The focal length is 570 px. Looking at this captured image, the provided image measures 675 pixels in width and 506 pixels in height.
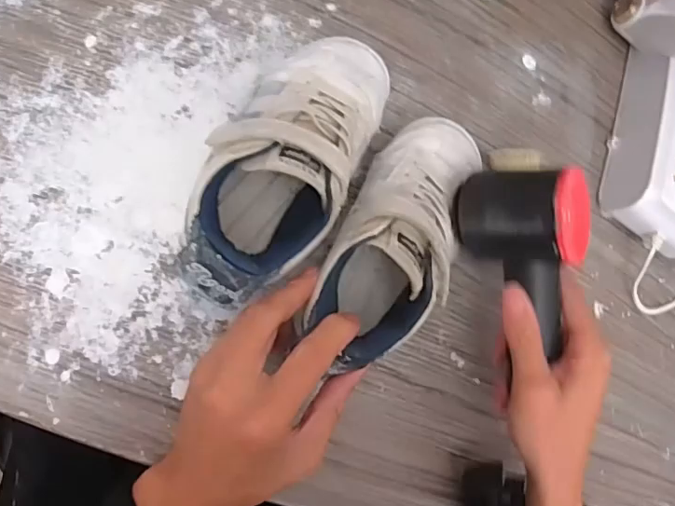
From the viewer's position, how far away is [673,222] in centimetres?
41.5

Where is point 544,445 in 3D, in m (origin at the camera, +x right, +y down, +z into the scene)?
(0.123, 0.111, 0.309)

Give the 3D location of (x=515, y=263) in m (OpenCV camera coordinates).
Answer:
(0.108, 0.005, 0.338)

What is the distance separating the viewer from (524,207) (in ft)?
1.020

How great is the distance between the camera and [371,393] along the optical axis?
378 mm

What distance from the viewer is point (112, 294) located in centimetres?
32.7

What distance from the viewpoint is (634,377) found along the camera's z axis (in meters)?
0.468

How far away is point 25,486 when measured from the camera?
1.565 ft

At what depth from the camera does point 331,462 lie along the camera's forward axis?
36.6 cm

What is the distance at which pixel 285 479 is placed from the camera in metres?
0.297

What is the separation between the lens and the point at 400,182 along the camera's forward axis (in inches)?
13.20

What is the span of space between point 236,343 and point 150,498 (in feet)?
0.353

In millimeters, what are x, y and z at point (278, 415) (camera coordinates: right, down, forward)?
(-29, 77, 265)
